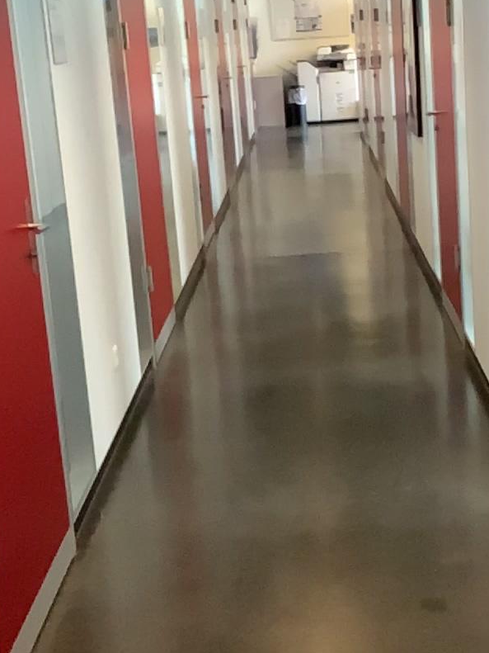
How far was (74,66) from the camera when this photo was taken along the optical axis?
4.59m

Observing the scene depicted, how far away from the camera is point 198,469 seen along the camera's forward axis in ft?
16.0

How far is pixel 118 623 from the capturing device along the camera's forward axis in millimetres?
3622

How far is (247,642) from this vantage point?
3.45 meters

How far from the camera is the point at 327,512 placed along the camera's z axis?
4.34m

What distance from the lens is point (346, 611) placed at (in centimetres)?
359

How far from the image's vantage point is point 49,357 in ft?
13.3
